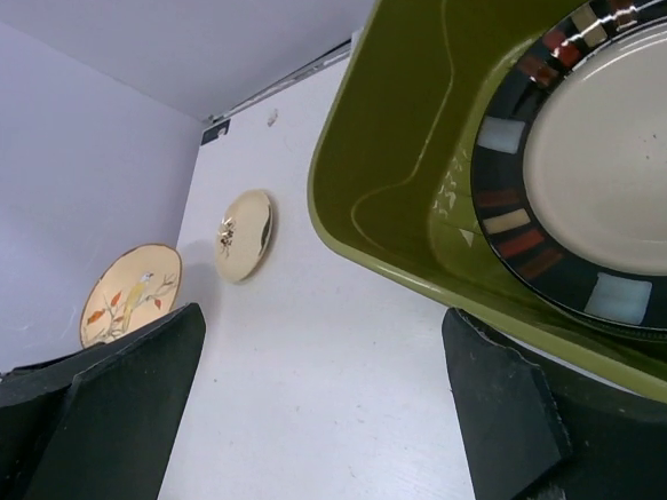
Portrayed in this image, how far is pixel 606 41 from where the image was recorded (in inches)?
11.03

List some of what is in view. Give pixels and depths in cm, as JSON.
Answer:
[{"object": "plastic bin", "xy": [398, 156], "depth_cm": 40.9}]

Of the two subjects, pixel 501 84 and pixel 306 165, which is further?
pixel 306 165

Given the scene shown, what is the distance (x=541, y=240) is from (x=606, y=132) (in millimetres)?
75

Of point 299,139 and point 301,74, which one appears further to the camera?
point 301,74

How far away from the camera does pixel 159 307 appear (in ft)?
2.238

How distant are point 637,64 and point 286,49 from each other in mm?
601

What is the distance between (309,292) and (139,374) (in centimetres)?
47.7

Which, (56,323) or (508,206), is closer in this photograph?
(508,206)

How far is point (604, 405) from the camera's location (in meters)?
0.069

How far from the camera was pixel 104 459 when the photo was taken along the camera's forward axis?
8.8 cm

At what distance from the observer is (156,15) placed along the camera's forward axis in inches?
28.43

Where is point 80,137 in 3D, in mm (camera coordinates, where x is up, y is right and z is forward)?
(211, -476, 853)

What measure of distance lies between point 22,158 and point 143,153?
0.699 ft

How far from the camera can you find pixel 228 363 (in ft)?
2.204

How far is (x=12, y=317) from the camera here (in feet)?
2.494

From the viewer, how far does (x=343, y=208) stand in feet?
1.198

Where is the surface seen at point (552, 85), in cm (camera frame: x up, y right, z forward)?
(11.0, 14.5, 29.7)
